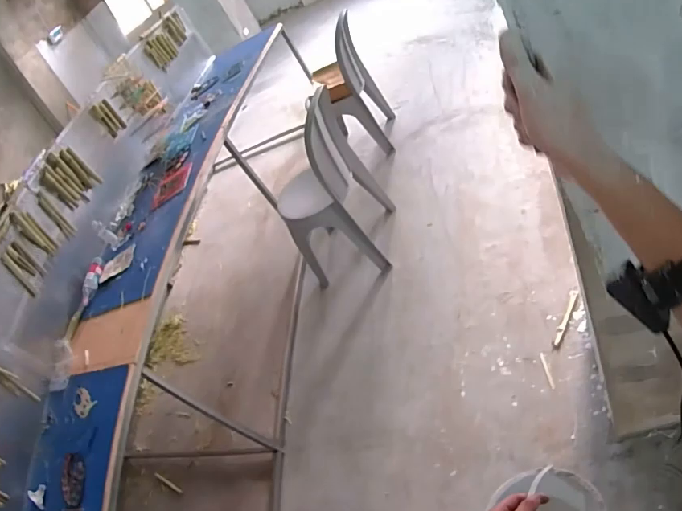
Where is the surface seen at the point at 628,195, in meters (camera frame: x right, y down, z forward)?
(0.214, -0.046, 0.325)

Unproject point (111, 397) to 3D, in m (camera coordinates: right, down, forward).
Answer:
(-0.757, 0.438, 1.415)

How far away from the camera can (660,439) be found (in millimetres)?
1245

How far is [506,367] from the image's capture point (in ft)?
5.623

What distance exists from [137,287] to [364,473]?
42.71 inches

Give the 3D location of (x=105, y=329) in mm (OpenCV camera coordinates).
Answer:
(-898, 267, 1685)

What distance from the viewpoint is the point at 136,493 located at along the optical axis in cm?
227.4

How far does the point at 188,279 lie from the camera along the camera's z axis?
10.380 feet

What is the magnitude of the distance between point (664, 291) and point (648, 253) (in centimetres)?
3.3

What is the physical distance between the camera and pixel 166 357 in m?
2.805

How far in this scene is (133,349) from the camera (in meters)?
1.489

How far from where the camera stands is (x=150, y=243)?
1.903 m

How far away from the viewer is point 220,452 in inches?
86.87

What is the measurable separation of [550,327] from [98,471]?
5.350 feet

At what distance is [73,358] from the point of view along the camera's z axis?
1.667m
